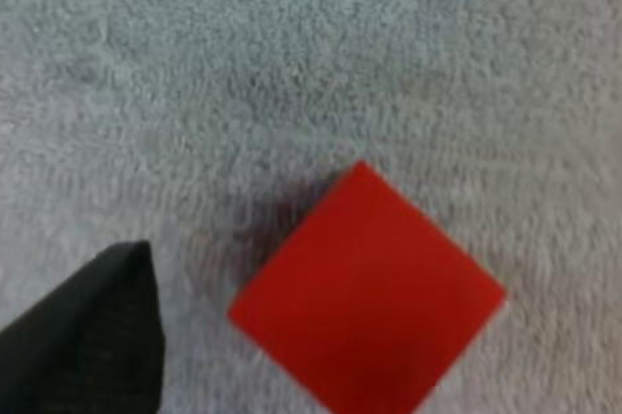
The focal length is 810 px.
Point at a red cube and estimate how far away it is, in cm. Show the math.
Pixel: (369, 301)
Edge pixels: (300, 383), (436, 227)
Size in pixels = √((436 - 300)² + (383 - 227)²) = 207 px
Physical size ≈ 3.8 cm
Depth = focal length · physical size / size in pixels = 810 · 3.8 / 207 = 14.9 cm
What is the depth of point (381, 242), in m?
0.15
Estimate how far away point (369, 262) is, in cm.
15.3
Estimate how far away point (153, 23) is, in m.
0.19
